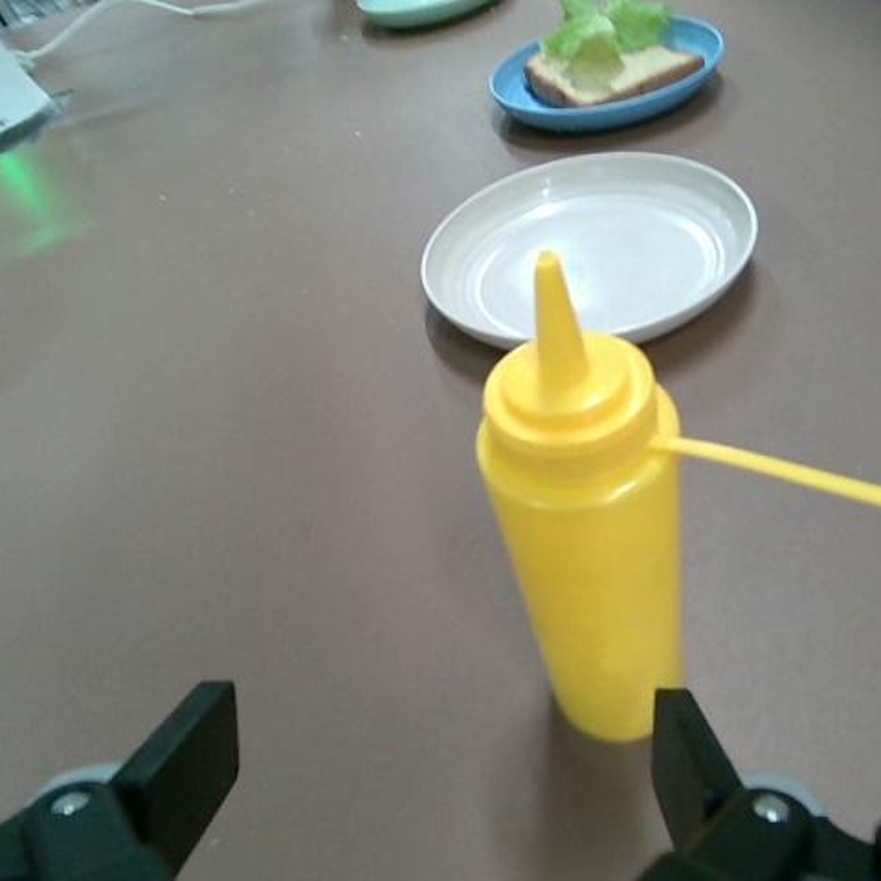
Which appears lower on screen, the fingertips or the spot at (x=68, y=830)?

the spot at (x=68, y=830)

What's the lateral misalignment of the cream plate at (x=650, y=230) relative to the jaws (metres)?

right 0.110 m

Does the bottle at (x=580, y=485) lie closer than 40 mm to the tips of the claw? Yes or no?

no

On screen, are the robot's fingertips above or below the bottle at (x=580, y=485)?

below

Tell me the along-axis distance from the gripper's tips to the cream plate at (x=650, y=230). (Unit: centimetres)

30.3 cm

